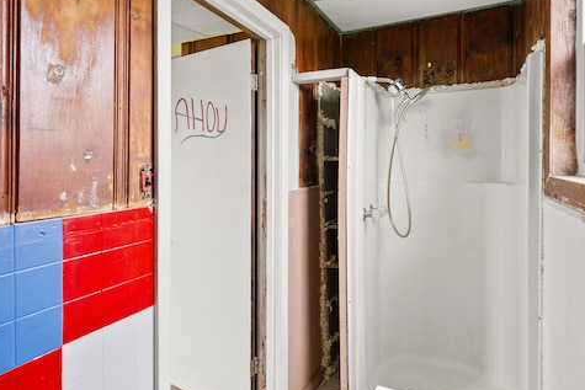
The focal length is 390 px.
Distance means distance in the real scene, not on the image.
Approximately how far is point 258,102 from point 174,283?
3.45ft

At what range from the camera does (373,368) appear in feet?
6.95

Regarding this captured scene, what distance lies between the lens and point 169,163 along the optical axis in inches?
44.2

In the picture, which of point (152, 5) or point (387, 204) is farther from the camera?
point (387, 204)

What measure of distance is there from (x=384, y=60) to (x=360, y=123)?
77 centimetres

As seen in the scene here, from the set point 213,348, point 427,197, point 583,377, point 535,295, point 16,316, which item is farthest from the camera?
point 427,197

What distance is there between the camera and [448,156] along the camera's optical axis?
87.5 inches

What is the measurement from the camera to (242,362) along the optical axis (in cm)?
183

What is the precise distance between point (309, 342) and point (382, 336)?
0.49m

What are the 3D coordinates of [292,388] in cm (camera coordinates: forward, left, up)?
(194, 0, -97)

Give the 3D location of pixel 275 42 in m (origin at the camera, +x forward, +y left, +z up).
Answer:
(1.76, 0.08, 0.70)

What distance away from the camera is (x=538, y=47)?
4.94 feet

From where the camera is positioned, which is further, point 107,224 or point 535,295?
point 535,295

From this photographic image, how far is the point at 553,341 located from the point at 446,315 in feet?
3.21

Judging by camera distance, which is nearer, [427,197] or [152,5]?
[152,5]

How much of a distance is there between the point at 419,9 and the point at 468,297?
1.63 metres

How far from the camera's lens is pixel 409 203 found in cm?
229

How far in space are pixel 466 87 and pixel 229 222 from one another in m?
1.47

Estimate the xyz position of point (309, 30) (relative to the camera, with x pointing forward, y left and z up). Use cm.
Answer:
(207, -9, 89)

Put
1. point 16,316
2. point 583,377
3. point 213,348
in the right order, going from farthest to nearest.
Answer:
point 213,348
point 583,377
point 16,316

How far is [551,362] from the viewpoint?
4.39ft

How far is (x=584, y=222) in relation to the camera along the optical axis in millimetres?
912

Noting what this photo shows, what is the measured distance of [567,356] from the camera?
1.11 meters
